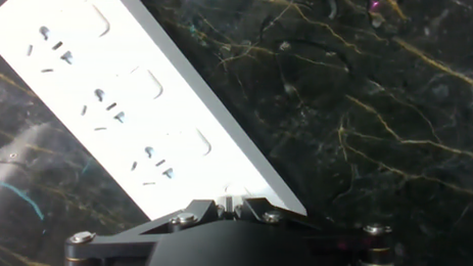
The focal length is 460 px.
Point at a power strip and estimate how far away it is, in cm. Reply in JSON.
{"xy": [75, 32], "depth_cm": 23.6}
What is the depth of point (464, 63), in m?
0.250
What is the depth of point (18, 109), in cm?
29.2
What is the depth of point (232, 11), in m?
0.255
